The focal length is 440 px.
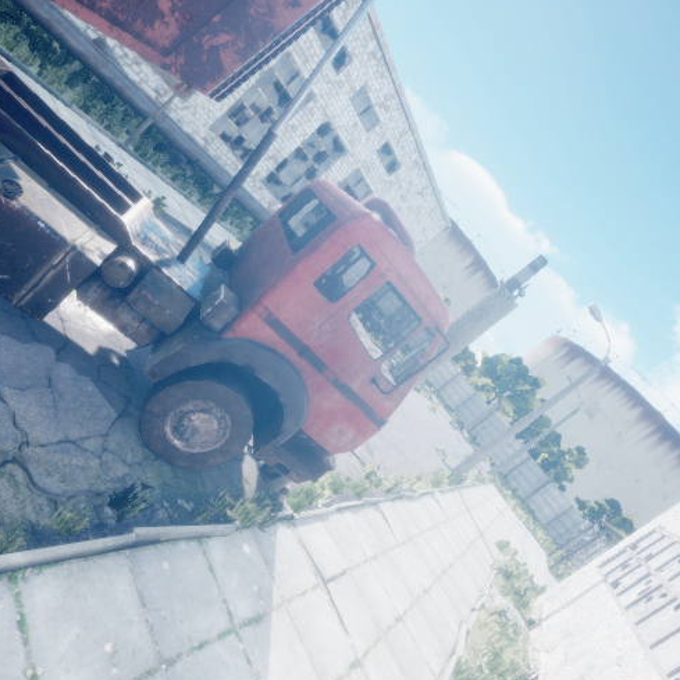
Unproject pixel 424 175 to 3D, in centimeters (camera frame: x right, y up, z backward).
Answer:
(623, 1208, -3247)

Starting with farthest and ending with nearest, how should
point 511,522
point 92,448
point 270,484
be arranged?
point 511,522
point 270,484
point 92,448

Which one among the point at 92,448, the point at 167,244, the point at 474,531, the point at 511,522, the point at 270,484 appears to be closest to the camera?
the point at 92,448

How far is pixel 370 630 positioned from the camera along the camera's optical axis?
21.5ft

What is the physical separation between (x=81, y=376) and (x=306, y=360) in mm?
2580

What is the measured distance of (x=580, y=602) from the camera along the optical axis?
1323 cm

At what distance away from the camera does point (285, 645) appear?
497 cm

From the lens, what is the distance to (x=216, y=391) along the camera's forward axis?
499cm

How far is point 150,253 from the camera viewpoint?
16.3ft

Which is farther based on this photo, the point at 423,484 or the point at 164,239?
the point at 423,484

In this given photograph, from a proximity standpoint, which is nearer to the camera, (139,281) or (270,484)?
(139,281)

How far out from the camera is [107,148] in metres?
12.1

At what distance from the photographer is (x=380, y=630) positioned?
681 centimetres

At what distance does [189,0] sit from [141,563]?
4.76 m

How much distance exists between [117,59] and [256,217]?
7865 mm

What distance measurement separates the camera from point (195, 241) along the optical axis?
5.47 meters

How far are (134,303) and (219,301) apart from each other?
3.09 feet

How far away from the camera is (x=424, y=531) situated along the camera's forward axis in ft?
39.5

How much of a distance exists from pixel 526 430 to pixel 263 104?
4607 centimetres

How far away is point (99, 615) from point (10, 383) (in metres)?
2.31

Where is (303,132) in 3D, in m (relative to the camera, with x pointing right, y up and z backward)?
(-1.98, 11.36, -24.12)

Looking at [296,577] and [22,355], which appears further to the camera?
[296,577]

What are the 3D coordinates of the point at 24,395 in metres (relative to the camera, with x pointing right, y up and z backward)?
(-3.07, -0.54, -4.33)
